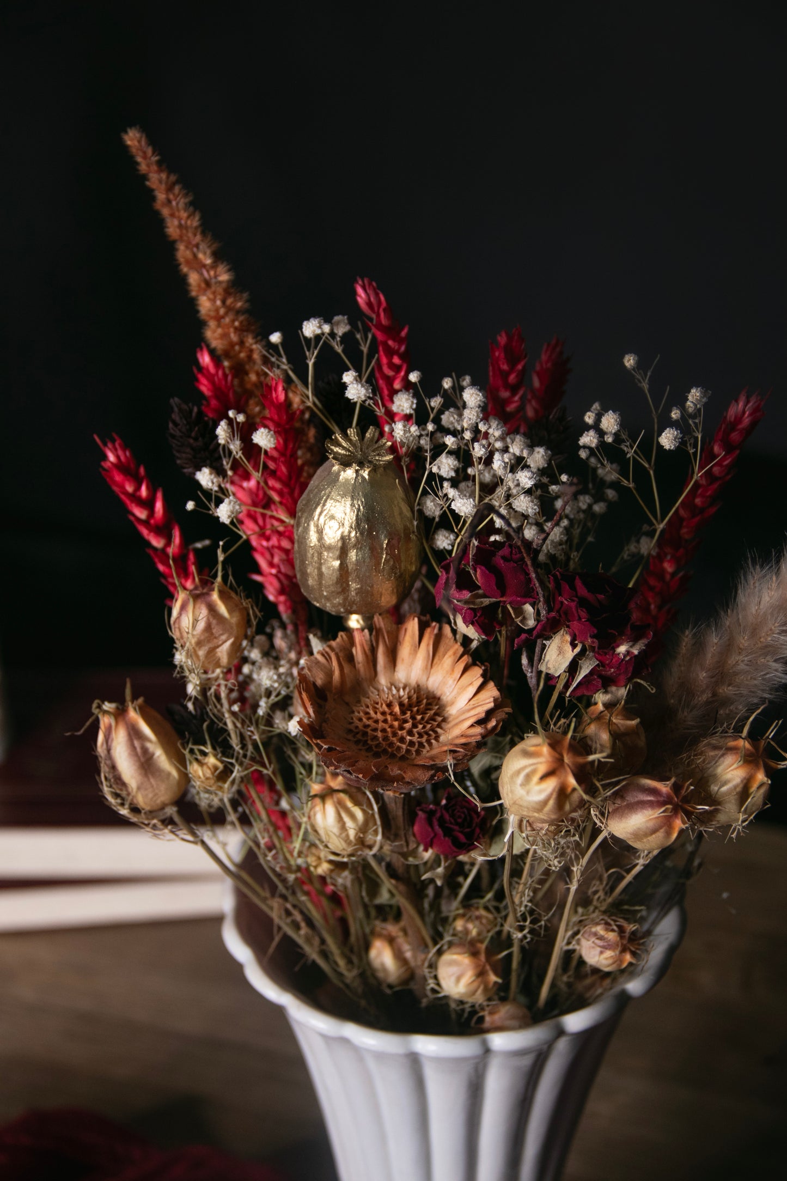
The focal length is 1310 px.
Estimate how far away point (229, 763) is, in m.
0.450
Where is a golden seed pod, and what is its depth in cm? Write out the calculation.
Location: (357, 530)
Edges: (354, 613), (359, 431)
Size in the image = √((359 − 354)² + (613 − 431)²) = 182 px
Actual size ≈ 5.6 cm
Distance = focal length × actual size / size in the image = 1310 × 5.6 / 182 = 40.3 cm
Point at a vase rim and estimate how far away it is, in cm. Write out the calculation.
Location: (459, 1043)
Edges: (261, 993), (664, 972)
Size in the image = √((664 − 261)² + (993 − 972)²) = 404 px
Actual size ≈ 13.5 cm
Distance = focal length × actual size / size in the image = 1310 × 13.5 / 404 = 43.8 cm
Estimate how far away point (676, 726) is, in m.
0.421
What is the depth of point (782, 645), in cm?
39.9
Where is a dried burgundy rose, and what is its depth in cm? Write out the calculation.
Location: (488, 587)
Edges: (435, 586), (536, 591)
Size in the image = √((536 − 435)² + (591 − 586)²) = 101 px
Actual size ≈ 2.8 cm
Distance = focal length × actual size / size in the image = 1310 × 2.8 / 101 = 36.3 cm
